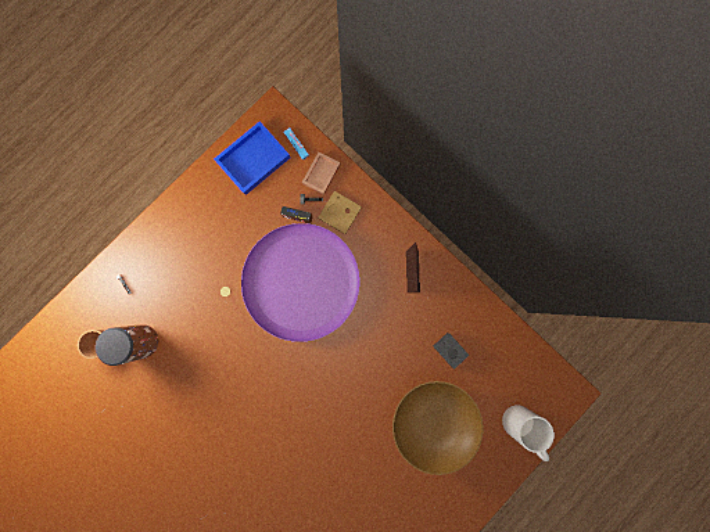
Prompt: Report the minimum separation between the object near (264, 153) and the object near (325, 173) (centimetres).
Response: 5.4 cm

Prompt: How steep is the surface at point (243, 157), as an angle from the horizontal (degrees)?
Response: 1°

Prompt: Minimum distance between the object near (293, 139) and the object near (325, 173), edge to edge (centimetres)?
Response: 1.8 cm

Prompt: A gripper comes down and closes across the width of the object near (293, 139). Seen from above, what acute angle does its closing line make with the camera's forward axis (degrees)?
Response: 55°

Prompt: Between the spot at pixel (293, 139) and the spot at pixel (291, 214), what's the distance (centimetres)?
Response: 18.3 cm

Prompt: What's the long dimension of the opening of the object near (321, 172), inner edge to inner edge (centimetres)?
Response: 6.8 cm

